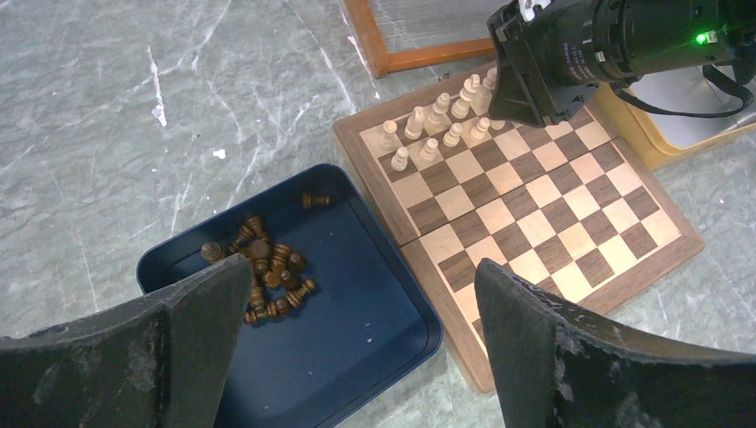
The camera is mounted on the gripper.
What's the distance from my viewpoint to the dark blue tray near (318, 358)?

33.6 centimeters

Please find the distance between the board near (539, 200) and the gripper's fingertips.

29.5 centimeters

Looking at the image, does the dark blue tray near (318, 358) sit to the right of the end effector?

No

